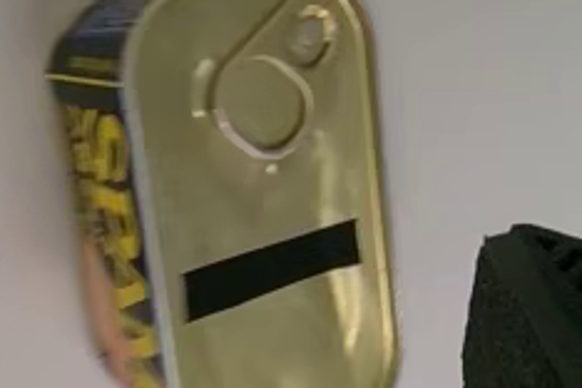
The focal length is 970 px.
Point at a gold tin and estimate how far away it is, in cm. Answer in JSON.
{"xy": [215, 100], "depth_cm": 16.5}
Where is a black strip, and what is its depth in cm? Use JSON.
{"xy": [242, 277], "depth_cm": 17.4}
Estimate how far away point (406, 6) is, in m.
0.241
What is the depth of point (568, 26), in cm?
26.4
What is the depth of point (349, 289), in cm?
18.5
